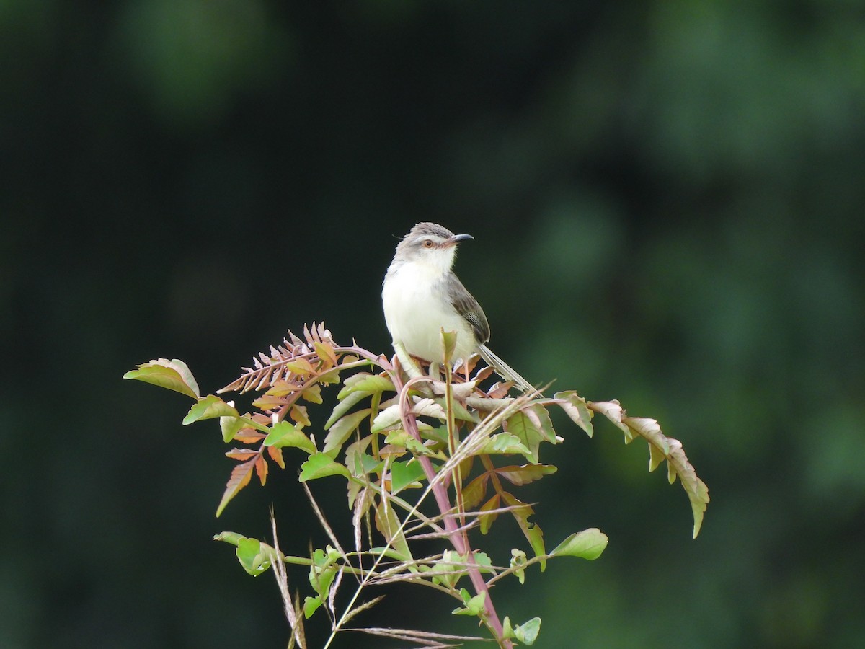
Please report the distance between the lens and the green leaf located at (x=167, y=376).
about 0.713m
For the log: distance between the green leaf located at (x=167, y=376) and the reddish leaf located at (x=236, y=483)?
about 0.058m
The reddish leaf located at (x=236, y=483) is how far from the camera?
about 0.728m
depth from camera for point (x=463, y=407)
about 0.715m
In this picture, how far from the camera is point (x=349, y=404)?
about 0.754m
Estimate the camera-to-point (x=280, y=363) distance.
about 0.756m
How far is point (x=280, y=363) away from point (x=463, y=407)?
about 0.094m
